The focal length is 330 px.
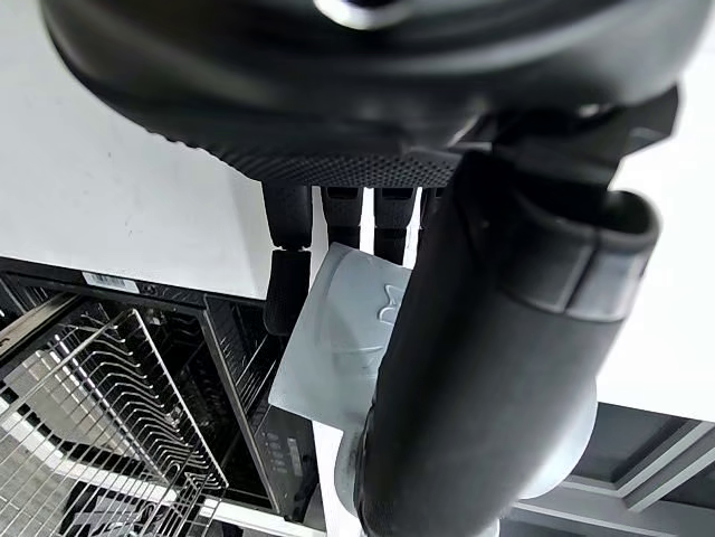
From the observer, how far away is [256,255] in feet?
0.858

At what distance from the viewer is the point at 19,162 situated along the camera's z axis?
260 millimetres

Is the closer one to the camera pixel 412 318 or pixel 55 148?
pixel 412 318

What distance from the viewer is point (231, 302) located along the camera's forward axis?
1.024 feet

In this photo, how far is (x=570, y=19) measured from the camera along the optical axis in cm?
3.5

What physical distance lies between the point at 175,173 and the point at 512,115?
250mm

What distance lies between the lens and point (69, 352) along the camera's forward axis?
1.303 feet

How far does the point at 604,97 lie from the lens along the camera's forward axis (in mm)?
44

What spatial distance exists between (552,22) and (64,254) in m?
0.425

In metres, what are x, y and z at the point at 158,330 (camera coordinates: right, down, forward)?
(-0.253, 0.053, 0.394)

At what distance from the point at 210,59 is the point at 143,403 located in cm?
57.1

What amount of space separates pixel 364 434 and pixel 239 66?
79 mm

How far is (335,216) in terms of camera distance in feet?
0.460

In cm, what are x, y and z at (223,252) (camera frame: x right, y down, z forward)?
(-12.0, -2.6, 26.7)

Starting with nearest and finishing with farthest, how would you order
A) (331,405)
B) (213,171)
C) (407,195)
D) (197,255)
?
(331,405) < (407,195) < (213,171) < (197,255)

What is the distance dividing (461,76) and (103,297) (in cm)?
42.4

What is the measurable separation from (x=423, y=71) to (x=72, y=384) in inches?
24.81

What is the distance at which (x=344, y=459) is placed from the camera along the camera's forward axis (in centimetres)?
9.4

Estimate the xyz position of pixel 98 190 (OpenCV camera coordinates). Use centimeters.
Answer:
(-21.3, -7.3, 25.9)

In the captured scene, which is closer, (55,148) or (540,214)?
(540,214)

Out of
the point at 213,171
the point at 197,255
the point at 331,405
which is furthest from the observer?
the point at 197,255

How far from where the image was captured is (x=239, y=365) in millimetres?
385

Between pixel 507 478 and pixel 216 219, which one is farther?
pixel 216 219
